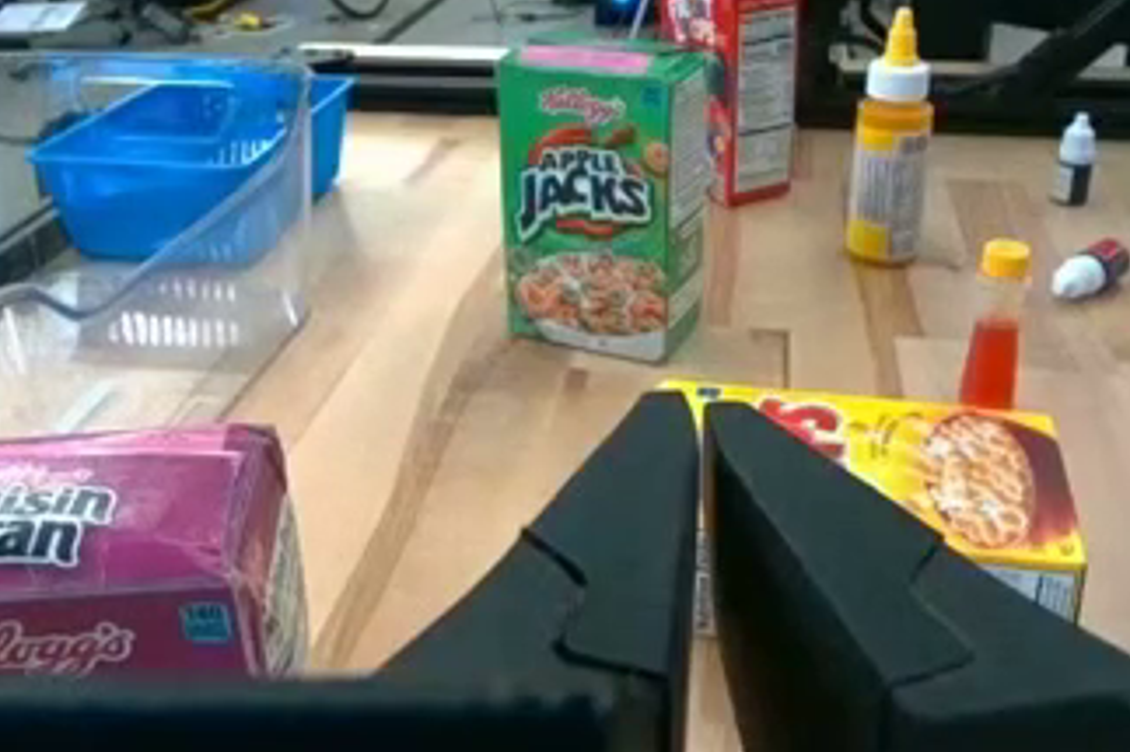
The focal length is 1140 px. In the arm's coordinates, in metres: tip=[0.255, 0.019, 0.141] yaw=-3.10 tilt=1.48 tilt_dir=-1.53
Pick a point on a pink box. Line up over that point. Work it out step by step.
Pink box: pixel (26, 550)
Spot straight below the gripper: below the image
Offset right in the image ≈ -0.101 m
Offset up in the image ≈ 0.049 m
Image right, in the arm's axes = (cos(yaw), sin(yaw)) = (cos(-3.10), sin(-3.10)) = (-0.999, -0.042)
Image up, in the arm's axes = (-sin(yaw), cos(yaw)) = (0.042, -0.999)
Move = offset right × image right + offset up × image up = -0.101 × (-0.999, -0.042) + 0.049 × (0.042, -0.999) = (0.103, -0.045) m
Target = tip + move = (0.255, 0.019) + (0.103, -0.045) = (0.358, -0.026) m
Length of the move = √(0.103² + (-0.045)²) = 0.112 m
Lined up already (within 0.02 m)? 0.112 ≥ 0.02, so no
